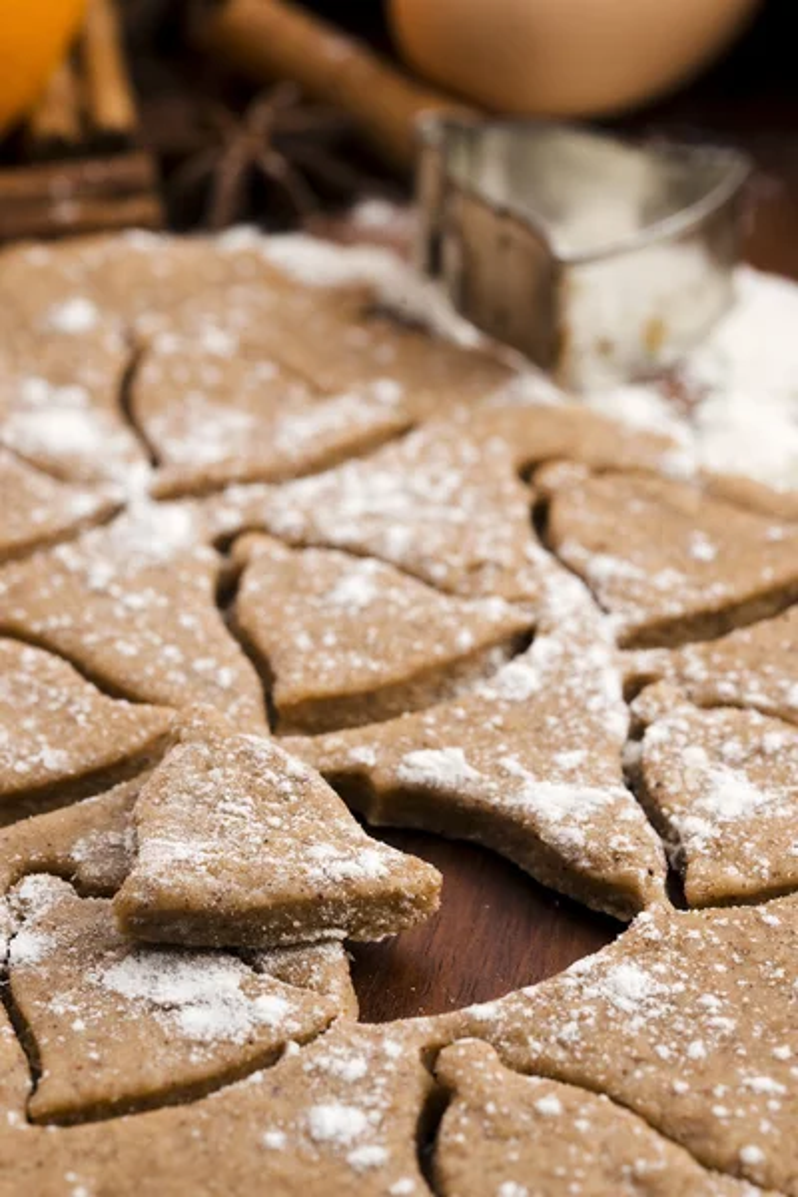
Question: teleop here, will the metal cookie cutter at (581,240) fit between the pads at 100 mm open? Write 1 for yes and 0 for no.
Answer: 1

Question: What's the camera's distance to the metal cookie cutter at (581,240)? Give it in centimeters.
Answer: 41.8 cm

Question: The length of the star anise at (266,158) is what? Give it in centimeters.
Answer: 3.4 cm

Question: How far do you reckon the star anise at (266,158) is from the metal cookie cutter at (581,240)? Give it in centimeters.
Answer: 6.7 cm

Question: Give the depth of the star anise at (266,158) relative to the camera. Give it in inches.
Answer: 17.8 in

